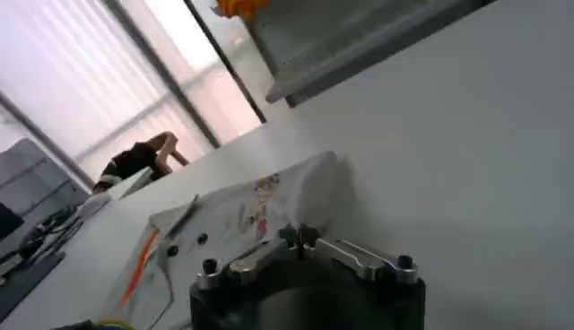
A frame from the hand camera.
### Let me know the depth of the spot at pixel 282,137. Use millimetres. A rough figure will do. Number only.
528

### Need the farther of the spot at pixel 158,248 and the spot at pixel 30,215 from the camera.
spot at pixel 30,215

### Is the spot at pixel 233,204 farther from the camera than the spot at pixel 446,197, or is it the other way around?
spot at pixel 233,204

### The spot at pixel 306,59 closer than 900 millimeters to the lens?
no

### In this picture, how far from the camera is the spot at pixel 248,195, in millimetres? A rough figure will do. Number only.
392

